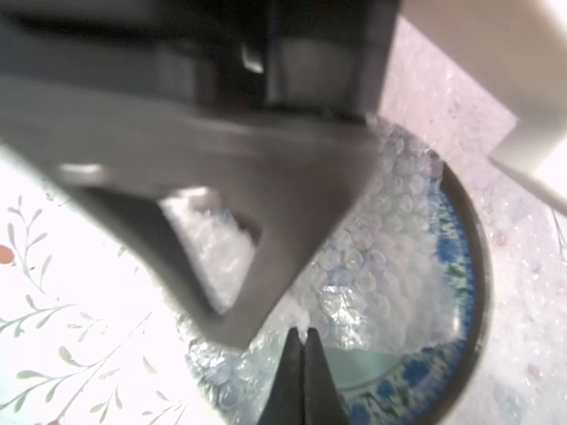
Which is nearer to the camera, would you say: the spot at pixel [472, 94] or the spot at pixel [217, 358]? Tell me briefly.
Should be the spot at pixel [217, 358].
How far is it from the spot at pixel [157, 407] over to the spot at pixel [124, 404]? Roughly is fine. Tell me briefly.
Approximately 14 millimetres.
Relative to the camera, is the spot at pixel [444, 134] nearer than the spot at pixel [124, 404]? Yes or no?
no
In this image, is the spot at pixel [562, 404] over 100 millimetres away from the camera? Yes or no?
yes
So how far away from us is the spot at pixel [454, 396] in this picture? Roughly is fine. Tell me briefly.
127 millimetres.
